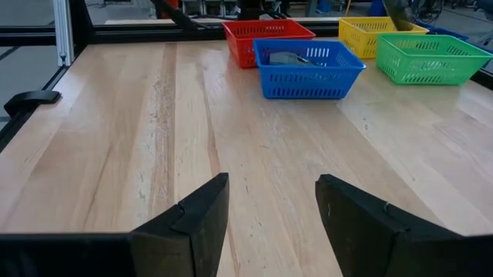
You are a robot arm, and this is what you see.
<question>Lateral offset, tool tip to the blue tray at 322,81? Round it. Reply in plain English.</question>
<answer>To line the gripper up with the blue tray at 322,81, it needs to move 10 cm to the right.</answer>
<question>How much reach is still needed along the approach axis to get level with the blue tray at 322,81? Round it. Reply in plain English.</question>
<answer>For the fingertips to be even with the blue tray at 322,81, the arm must advance 27 cm.</answer>
